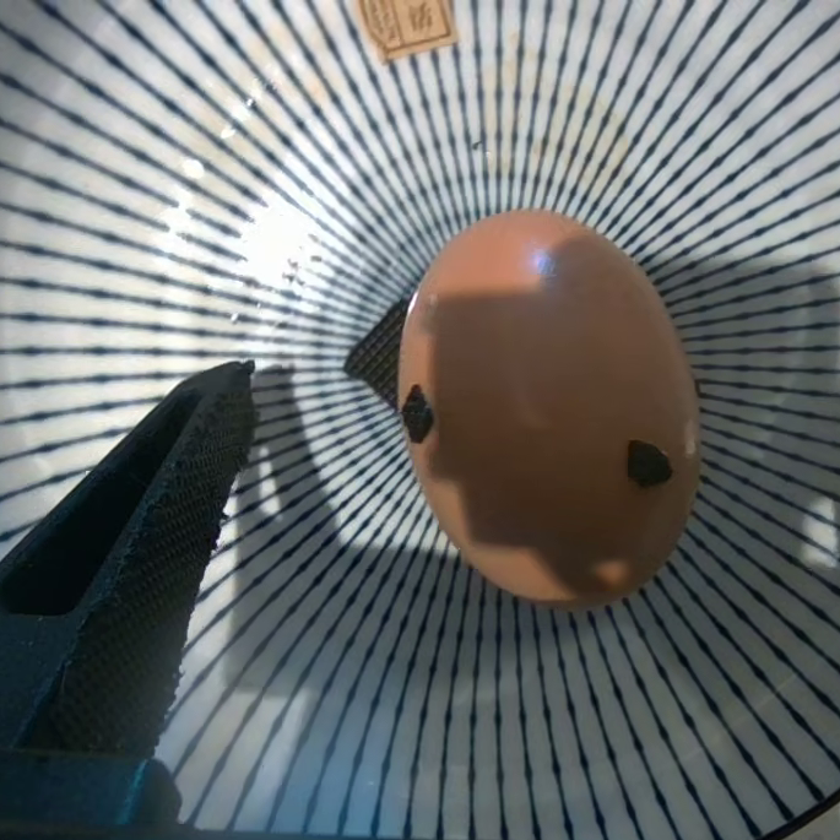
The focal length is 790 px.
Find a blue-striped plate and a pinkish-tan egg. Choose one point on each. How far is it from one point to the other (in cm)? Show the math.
Blue-striped plate: at (63, 184), depth ≈ 12.2 cm
Pinkish-tan egg: at (540, 308), depth ≈ 10.2 cm
Difference in the image plane ≈ 7.6 cm
Depth difference = 12.2 - 10.2 = 2.0 cm
Distance = √(difference in the image plane² + depth difference²) = √(7.6² + 2.0²) = 7.9 cm
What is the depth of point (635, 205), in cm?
13.6
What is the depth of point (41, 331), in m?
0.12
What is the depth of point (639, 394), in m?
0.10
